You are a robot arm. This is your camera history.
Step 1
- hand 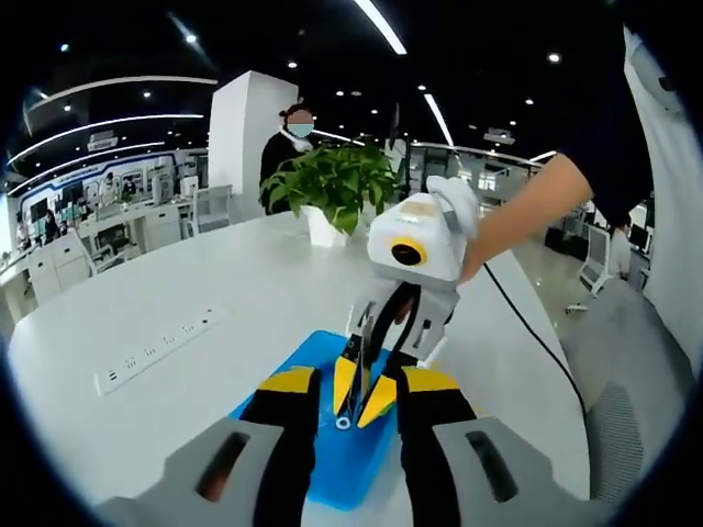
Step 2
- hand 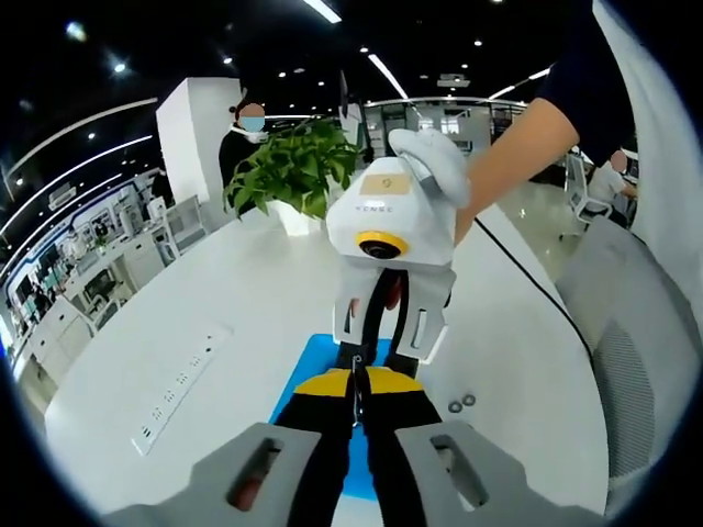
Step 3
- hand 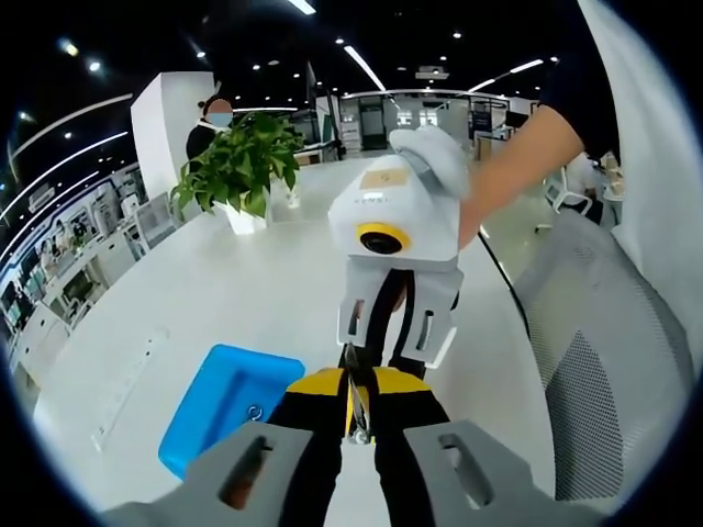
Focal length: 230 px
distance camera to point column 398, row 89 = 449.0 centimetres
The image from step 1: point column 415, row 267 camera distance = 16.7 centimetres
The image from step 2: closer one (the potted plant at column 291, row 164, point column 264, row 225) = the potted plant at column 291, row 164
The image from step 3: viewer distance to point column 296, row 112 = 450.6 centimetres
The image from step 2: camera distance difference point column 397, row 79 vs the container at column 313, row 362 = 360.3 centimetres
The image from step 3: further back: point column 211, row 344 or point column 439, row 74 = point column 439, row 74
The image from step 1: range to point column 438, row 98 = 323.2 centimetres
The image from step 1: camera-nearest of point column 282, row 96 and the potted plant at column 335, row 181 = the potted plant at column 335, row 181
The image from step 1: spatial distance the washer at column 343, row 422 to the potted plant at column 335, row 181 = 51.8 centimetres
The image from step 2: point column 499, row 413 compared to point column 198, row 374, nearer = point column 499, row 413
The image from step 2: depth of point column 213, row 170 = 242.0 centimetres
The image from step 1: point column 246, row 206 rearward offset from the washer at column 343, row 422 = 258.4 centimetres
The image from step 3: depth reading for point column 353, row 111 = 500.1 centimetres
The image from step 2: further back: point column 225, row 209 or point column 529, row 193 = point column 529, row 193
